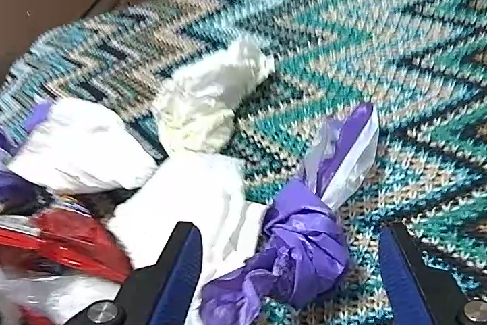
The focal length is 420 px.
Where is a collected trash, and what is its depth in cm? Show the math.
Location: (193, 105)
Opposite edges: (169, 153), (244, 36)
Apparent span = √((244 - 169)² + (153 - 36)²) = 139 px
True span ≈ 7.1 cm
Depth = focal length · true span / apparent span = 420 · 7.1 / 139 = 21.5 cm
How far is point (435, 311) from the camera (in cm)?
7.4
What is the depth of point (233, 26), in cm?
27.0
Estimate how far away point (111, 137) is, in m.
0.208
